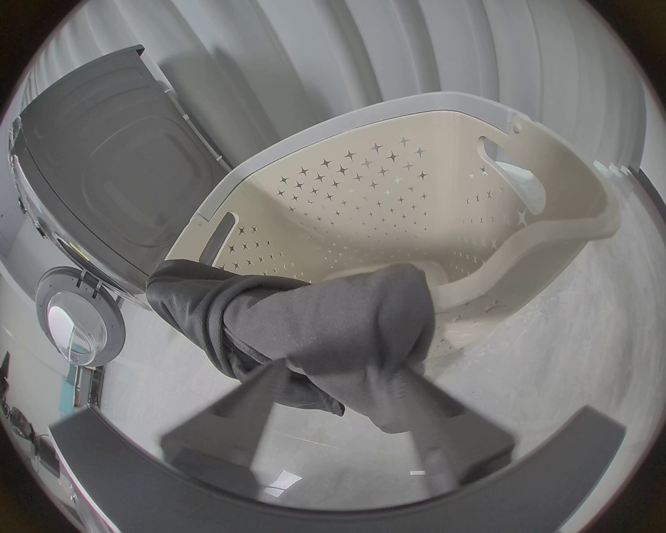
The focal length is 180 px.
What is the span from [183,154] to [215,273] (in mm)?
370

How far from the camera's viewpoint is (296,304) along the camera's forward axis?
99 millimetres

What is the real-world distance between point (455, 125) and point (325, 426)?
1.836ft

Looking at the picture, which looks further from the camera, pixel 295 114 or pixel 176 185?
pixel 295 114

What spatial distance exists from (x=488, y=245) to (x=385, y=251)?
242mm

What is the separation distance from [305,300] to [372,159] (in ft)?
0.807

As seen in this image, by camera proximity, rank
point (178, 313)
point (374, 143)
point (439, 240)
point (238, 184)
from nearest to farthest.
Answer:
point (178, 313), point (374, 143), point (238, 184), point (439, 240)

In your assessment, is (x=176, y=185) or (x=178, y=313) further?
(x=176, y=185)

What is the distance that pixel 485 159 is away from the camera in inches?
5.54

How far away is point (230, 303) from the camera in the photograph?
0.118 meters

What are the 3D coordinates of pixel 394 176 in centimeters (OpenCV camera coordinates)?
(9.8, -14.2, 26.3)

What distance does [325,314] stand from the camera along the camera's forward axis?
0.088 m

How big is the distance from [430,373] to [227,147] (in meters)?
0.830

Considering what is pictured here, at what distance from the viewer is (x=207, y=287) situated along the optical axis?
0.128m

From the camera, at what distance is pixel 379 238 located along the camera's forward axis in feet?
1.256

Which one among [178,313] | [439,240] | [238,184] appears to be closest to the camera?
[178,313]

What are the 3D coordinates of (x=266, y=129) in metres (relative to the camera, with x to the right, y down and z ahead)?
(-0.213, -0.430, 0.468)

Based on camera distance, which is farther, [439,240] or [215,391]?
[215,391]

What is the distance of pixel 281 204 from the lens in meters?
0.335

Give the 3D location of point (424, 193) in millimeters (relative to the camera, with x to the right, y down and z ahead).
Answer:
(153, -121, 273)

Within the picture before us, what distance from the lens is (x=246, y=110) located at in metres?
0.425

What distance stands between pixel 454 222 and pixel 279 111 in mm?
555

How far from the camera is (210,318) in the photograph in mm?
114
